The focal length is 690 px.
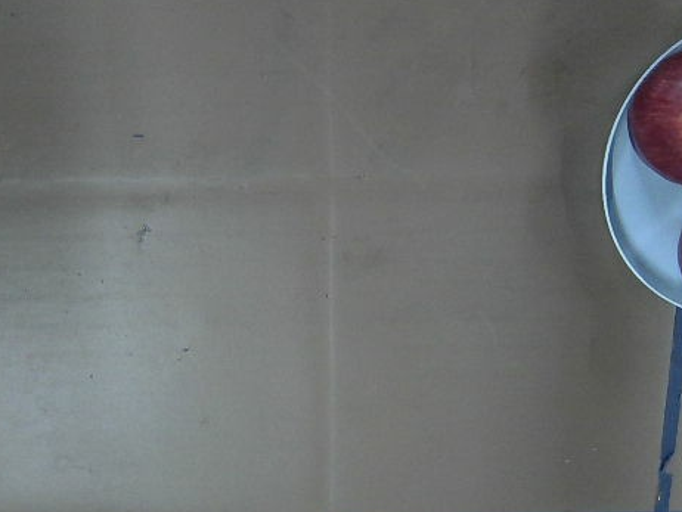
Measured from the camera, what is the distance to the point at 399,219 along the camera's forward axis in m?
0.444

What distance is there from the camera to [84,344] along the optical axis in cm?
44.3

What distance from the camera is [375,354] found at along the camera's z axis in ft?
1.501

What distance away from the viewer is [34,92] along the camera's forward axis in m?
0.415

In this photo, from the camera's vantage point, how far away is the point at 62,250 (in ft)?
1.417

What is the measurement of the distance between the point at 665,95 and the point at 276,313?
0.843 feet

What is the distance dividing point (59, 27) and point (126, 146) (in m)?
0.080

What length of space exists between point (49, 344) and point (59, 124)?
143 mm

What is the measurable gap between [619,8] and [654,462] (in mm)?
301

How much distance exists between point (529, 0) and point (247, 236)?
223 millimetres

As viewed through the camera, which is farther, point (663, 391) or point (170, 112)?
point (663, 391)

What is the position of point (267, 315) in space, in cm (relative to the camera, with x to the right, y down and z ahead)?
(-4.8, 3.9, 44.8)

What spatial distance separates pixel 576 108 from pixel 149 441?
0.352 m

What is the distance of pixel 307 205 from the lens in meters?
0.438

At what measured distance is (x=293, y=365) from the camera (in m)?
0.455

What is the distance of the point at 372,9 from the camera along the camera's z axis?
422 millimetres

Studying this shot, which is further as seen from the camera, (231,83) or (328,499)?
(328,499)

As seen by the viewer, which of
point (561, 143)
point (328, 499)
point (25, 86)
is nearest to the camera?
point (25, 86)

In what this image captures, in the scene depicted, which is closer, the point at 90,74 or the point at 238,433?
the point at 90,74

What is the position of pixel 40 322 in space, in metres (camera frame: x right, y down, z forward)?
(-0.198, 0.044, 0.438)

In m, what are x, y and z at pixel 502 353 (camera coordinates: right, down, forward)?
(0.107, 0.065, 0.463)

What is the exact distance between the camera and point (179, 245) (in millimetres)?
437

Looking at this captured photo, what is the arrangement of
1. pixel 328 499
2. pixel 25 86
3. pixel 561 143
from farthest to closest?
1. pixel 328 499
2. pixel 561 143
3. pixel 25 86
